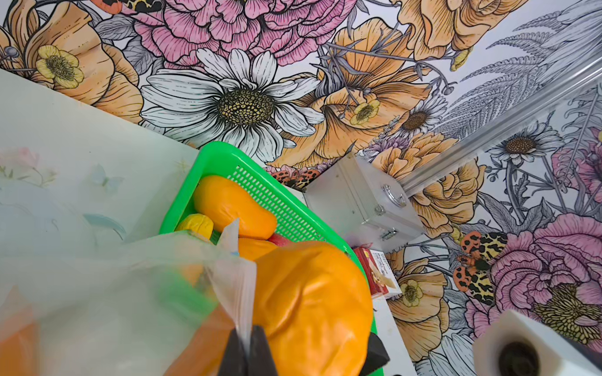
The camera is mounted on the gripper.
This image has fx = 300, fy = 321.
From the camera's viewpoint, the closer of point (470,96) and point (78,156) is point (78,156).
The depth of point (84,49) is 35 cm.
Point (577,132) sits 74 cm from the camera.
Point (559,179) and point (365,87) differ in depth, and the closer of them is point (365,87).
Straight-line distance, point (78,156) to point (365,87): 50 cm.
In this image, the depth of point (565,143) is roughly 75 cm.
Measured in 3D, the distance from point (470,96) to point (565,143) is 22 cm.
